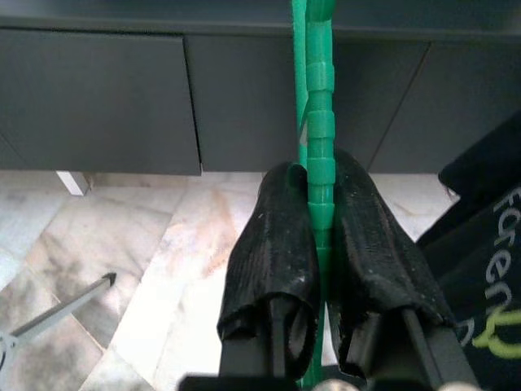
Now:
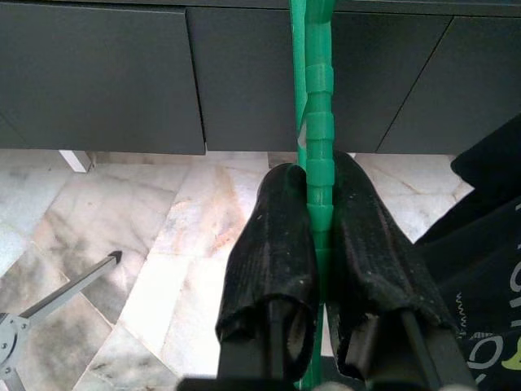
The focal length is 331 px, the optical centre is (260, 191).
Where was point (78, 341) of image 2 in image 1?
[67, 367]
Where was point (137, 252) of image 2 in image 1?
[132, 275]
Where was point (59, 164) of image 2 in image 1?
[57, 187]
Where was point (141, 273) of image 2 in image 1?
[135, 295]
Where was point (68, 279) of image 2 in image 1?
[60, 301]
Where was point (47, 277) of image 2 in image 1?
[39, 300]
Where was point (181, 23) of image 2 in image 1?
[179, 50]
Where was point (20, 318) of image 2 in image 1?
[10, 336]
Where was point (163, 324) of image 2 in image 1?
[156, 348]
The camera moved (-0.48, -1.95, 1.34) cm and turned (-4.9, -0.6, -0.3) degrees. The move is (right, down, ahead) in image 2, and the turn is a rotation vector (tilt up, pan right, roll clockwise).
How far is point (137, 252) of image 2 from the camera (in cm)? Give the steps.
Same point in image 1: (132, 275)
Lens distortion: small
Without the rotation = (132, 275) rotated by (4.9, 0.6, 0.3) degrees = (138, 245)
Parallax in y = 245 − 252 = -7 px, too small to triangulate
Estimated depth ≈ 84.7 cm
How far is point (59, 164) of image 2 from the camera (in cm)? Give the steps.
Same point in image 1: (57, 187)
Lens distortion: small
Without the rotation = (57, 187) rotated by (4.9, 0.6, 0.3) degrees = (61, 158)
Parallax in y = 158 − 164 = -6 px, too small to triangulate
Estimated depth ≈ 97.2 cm
